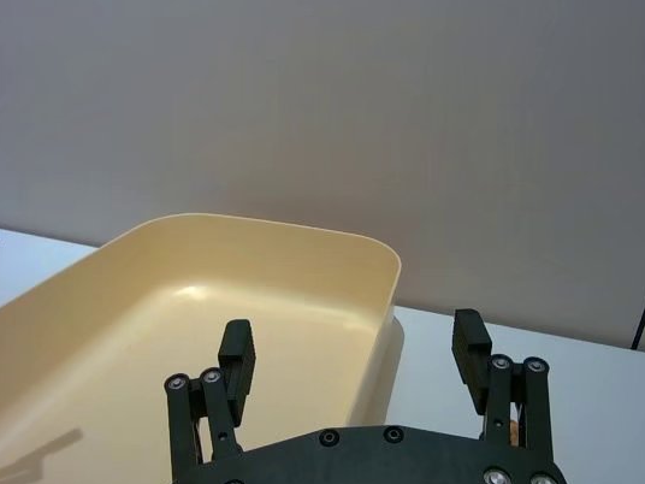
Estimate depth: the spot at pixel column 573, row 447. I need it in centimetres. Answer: roughly 32.3 centimetres
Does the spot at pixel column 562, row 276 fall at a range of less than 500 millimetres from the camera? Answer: yes
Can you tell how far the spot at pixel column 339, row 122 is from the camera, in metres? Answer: roughly 0.404 metres
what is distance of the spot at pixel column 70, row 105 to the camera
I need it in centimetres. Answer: roughly 48.9 centimetres
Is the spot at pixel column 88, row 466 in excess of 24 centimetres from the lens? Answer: yes
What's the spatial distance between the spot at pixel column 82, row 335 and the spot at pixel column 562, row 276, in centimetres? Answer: roughly 40.4 centimetres
